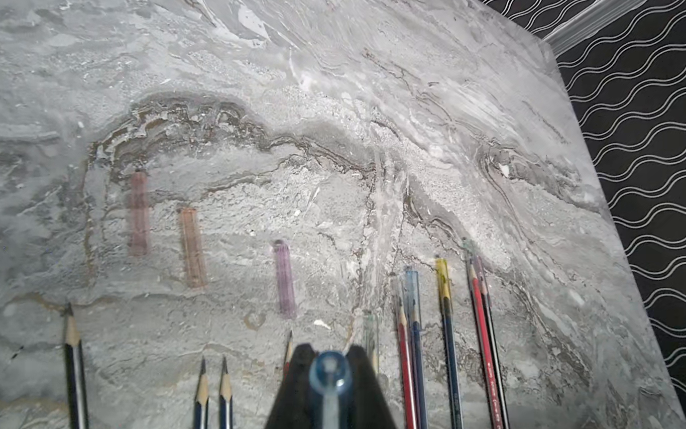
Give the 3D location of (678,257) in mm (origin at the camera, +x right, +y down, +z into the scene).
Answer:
(528, 60, 556)

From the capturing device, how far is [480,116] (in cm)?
45.2

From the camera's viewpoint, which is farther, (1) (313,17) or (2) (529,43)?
(2) (529,43)

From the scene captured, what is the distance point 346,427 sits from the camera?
7.8 centimetres

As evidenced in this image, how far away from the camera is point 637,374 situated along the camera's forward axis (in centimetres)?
48.3

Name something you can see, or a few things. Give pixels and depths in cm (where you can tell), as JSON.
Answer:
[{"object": "long thin pencils", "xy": [80, 414], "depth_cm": 16.6}, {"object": "see-through pale-blue plastic cap", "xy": [331, 374]}]

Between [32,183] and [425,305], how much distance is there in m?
0.29

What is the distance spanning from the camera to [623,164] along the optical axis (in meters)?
0.62

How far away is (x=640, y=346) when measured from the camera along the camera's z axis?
51.1 centimetres

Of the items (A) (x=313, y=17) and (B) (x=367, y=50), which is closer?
(A) (x=313, y=17)

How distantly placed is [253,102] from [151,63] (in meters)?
0.07

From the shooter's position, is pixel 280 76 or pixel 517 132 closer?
pixel 280 76

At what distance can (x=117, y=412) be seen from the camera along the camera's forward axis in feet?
0.58

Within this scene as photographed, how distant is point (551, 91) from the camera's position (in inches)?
24.24

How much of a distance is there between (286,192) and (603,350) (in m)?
0.45

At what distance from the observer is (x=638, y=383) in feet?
1.57

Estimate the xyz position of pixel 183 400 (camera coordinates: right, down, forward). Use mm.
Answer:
(-88, 94, 193)

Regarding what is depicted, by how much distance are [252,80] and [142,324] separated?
7.12 inches
